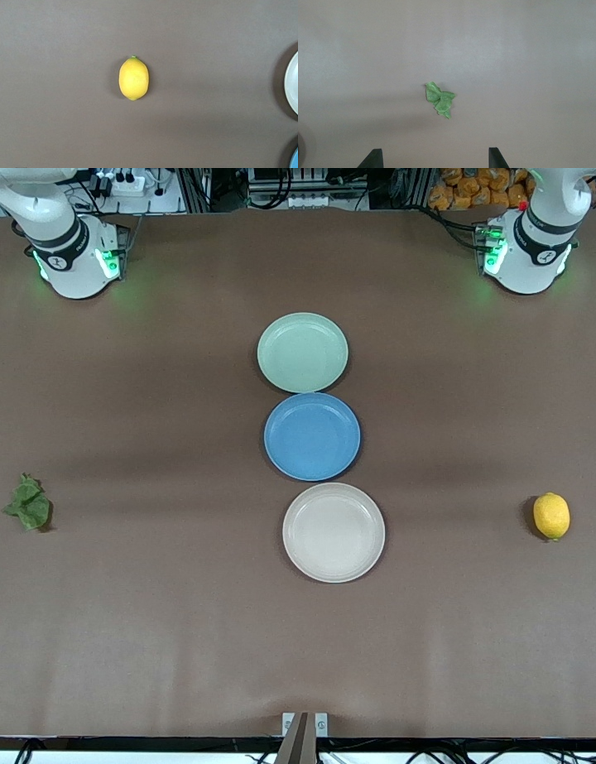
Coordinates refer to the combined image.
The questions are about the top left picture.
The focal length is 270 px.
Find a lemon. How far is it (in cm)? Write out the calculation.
Location: (134, 78)
Opposite edges: (121, 66), (146, 92)
Span in pixels = √((146 - 121)² + (92 - 66)²) = 36 px
Actual span ≈ 7.5 cm
Depth = focal length × actual span / span in pixels = 270 × 7.5 / 36 = 56.2 cm
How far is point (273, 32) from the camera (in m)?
0.592
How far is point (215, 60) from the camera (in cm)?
59.8
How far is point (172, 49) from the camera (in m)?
0.596
